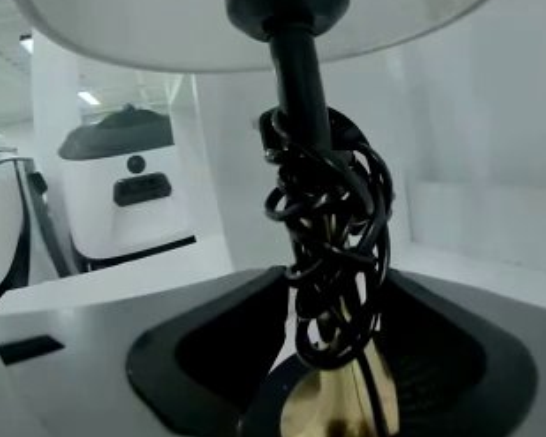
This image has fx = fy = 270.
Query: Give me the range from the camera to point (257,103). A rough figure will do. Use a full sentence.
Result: From where the picture was taken, point (257,103) is about 21 cm away.
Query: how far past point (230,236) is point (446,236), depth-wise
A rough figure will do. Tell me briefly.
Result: Depth-wise, point (446,236) exceeds point (230,236) by 4 cm.
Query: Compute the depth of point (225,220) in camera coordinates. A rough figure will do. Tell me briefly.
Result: Point (225,220) lies at roughly 22 cm from the camera.
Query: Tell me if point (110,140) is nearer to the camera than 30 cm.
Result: No
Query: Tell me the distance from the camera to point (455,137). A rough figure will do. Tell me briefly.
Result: Judging by eye, point (455,137) is 23 cm from the camera.
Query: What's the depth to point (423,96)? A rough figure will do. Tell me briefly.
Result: The distance from the camera to point (423,96) is 25 cm.
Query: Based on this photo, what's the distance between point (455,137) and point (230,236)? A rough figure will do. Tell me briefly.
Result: The distance of point (455,137) from point (230,236) is about 25 cm.
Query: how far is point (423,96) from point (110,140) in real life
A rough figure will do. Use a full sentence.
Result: Point (423,96) lies at a distance from point (110,140) of about 82 cm.
